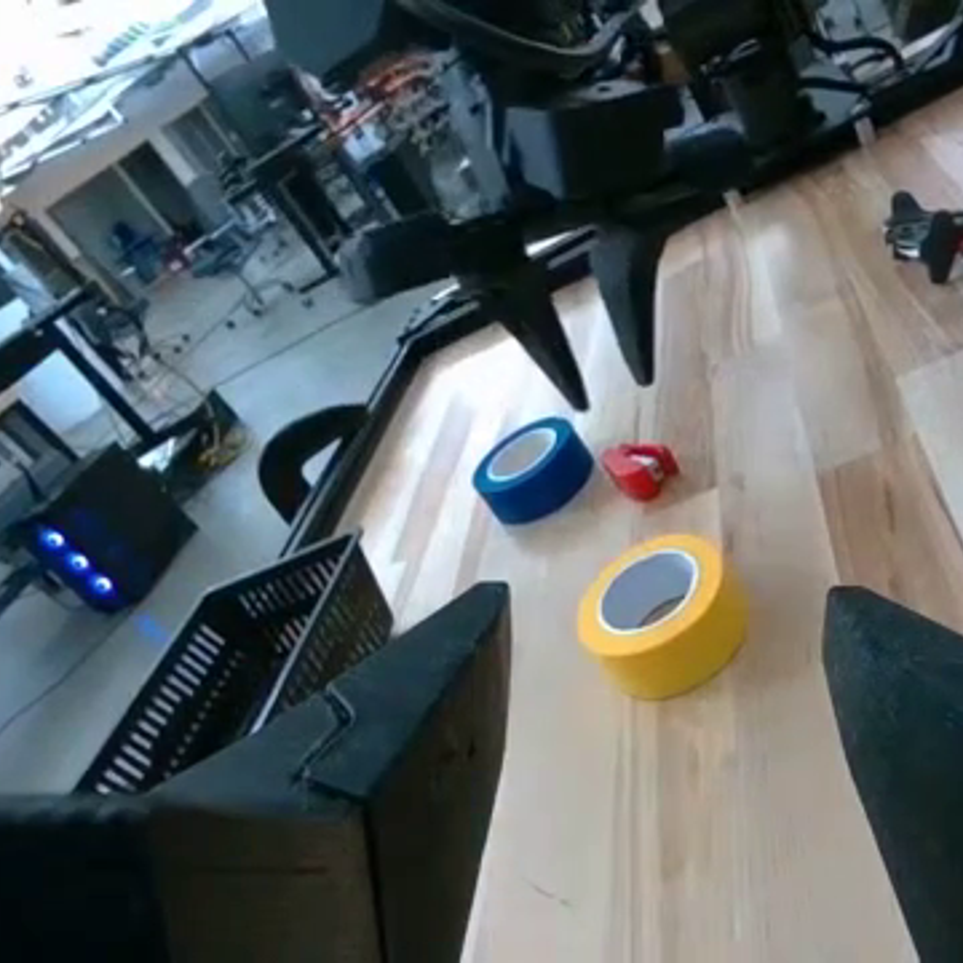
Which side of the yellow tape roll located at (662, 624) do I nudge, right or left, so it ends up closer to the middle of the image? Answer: right
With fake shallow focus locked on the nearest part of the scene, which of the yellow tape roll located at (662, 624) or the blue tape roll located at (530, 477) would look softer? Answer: the blue tape roll
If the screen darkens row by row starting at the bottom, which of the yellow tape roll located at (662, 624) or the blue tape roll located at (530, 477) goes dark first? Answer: the yellow tape roll
